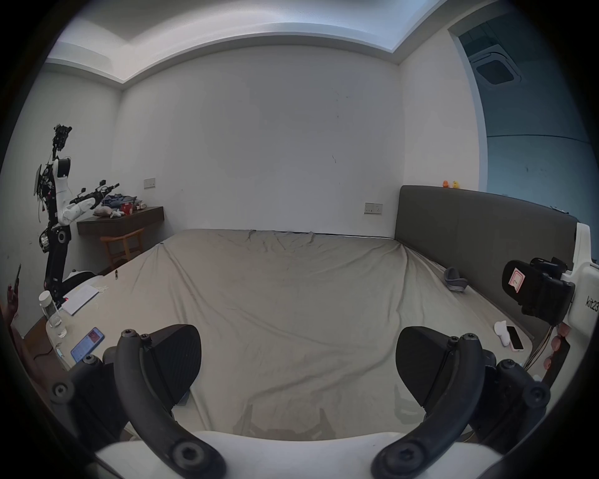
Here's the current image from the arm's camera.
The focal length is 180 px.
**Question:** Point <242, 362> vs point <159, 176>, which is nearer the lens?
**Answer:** point <242, 362>

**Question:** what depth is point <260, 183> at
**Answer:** 139 cm

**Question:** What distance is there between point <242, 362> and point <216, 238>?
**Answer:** 106 cm

